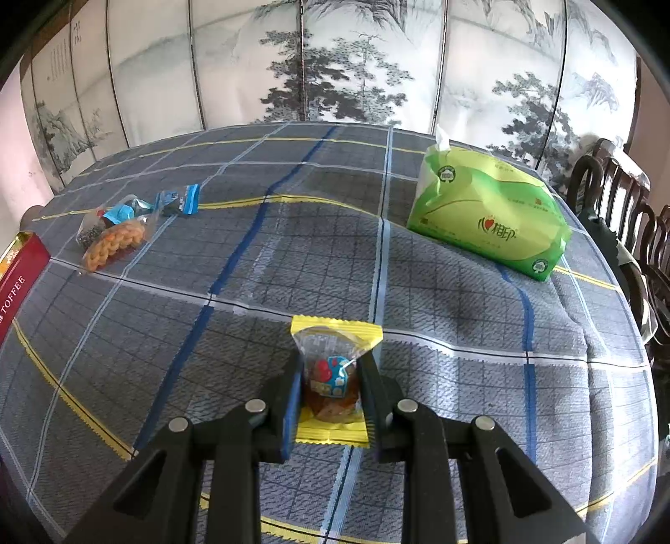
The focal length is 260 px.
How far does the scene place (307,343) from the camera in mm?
108

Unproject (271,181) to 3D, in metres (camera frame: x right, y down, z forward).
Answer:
(-0.063, -0.117, 0.256)

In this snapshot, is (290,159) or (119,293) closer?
(119,293)

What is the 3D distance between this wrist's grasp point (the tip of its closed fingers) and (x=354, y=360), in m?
0.028

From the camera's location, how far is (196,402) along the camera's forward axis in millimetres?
109

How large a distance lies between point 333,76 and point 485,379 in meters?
0.971

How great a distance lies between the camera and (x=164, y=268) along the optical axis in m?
0.173

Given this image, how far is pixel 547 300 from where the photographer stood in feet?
0.499

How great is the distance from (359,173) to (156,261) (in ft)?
0.744

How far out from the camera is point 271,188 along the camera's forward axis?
237mm

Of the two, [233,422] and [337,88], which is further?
[337,88]

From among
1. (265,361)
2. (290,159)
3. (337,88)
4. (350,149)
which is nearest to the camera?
(265,361)

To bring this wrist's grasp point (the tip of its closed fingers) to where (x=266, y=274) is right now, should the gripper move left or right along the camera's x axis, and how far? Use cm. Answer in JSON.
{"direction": "left", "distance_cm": 4.2}

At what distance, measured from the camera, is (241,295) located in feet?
0.506

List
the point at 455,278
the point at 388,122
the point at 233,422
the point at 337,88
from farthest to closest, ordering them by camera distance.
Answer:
the point at 388,122 → the point at 337,88 → the point at 455,278 → the point at 233,422

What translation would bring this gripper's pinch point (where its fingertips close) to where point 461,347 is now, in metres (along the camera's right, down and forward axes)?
(0.074, -0.004, 0.001)

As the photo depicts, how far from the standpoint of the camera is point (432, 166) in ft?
0.571

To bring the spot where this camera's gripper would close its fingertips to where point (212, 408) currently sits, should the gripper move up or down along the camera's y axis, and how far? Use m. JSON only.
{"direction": "down", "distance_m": 0.022}

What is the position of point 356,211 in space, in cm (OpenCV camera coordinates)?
(2.0, -6.0, 19.3)

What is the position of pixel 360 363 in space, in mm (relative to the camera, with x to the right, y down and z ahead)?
(13, 30, 102)

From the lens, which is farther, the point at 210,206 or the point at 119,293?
the point at 210,206

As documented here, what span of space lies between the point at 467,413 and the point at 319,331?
0.285 feet

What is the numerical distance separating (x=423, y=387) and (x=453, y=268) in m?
0.079

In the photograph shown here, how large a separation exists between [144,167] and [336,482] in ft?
1.763

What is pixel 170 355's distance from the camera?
12.6 cm

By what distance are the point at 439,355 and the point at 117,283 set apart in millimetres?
245

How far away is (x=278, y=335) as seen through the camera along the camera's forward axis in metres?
0.135
